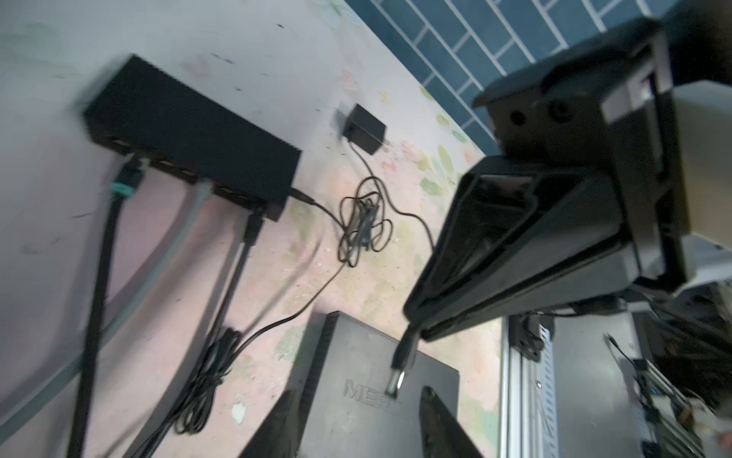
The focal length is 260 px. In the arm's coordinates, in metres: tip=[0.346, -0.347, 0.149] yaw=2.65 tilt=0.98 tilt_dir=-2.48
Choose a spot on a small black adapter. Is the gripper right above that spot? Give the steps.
Small black adapter: pixel (364, 131)
Going straight down, the gripper lands at: (262, 379)
Error right in the picture ≈ 0.079 m
Error up in the picture ≈ 0.255 m
Picture right, in the arm's axes = (cos(yaw), sin(yaw)) = (cos(2.65), sin(2.65)) = (-0.882, 0.472)
Picture up, in the arm's axes = (-sin(yaw), cos(yaw)) = (-0.472, -0.882)
Move = error right · picture right + error up · picture up = 0.079 · (-0.882, 0.472) + 0.255 · (-0.472, -0.882) = (-0.190, -0.188) m
Target = tip + move = (0.346, -0.347) + (-0.190, -0.188) = (0.156, -0.535) m
Distance to move = √((-0.190)² + (-0.188)²) = 0.267 m
Lined up (within 0.02 m)? 0.267 ≥ 0.02, so no
